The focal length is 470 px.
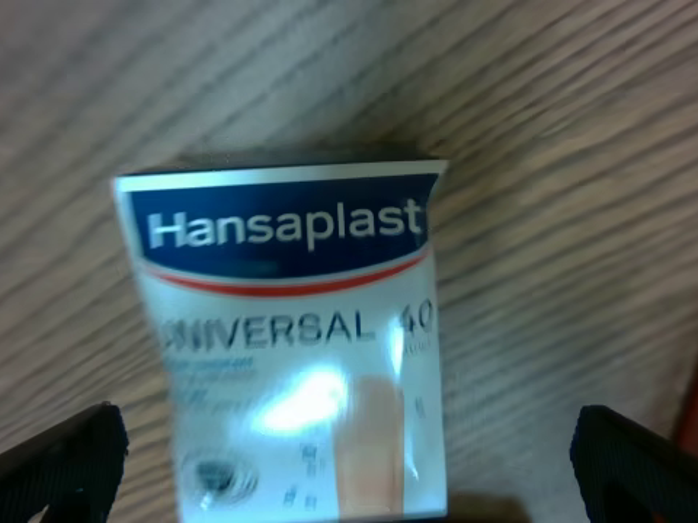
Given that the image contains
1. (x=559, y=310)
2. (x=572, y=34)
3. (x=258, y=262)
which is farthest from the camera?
(x=559, y=310)

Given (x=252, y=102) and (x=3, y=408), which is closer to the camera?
(x=252, y=102)

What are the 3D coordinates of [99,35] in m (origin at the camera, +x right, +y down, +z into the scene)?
(-0.072, -0.065, 0.134)

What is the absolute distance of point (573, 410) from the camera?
0.172m

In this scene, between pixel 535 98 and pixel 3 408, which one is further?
pixel 3 408

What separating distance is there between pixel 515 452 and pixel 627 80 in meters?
0.132

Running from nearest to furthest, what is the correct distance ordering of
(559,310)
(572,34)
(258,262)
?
(258,262), (572,34), (559,310)

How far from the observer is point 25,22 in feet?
0.434

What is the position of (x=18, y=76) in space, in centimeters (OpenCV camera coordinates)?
(-9.8, -5.5, 13.6)

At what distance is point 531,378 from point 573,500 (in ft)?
0.193

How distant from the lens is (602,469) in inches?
3.36

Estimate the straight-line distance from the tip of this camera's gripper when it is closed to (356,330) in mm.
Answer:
27

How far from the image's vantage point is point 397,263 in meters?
0.112

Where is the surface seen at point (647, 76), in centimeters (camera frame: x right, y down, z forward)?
(8.9, -5.5, 14.0)

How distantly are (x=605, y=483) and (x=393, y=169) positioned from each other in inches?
2.98

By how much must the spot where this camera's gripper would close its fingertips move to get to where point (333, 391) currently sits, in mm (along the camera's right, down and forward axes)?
(-2, -1, 25)

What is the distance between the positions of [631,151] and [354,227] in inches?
3.83

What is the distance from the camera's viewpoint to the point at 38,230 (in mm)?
149

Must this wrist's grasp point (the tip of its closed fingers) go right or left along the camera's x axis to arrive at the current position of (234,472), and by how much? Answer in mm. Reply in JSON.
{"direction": "left", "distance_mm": 30}

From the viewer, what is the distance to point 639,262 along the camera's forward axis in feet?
0.514

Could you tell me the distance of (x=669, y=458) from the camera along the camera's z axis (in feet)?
0.229

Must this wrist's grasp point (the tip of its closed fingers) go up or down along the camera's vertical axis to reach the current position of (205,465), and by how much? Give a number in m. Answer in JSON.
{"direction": "down", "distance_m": 0.021}

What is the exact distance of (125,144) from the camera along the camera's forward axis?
142 mm

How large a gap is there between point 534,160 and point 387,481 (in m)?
0.105

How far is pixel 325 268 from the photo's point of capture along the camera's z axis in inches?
4.39

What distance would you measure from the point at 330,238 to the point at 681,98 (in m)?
0.118

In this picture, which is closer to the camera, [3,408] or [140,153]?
[140,153]
